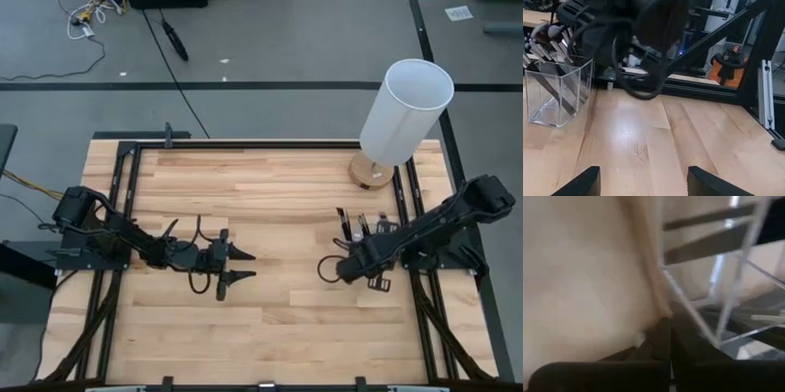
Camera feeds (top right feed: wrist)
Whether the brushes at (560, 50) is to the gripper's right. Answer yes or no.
no
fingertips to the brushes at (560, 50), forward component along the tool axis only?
30.6 centimeters
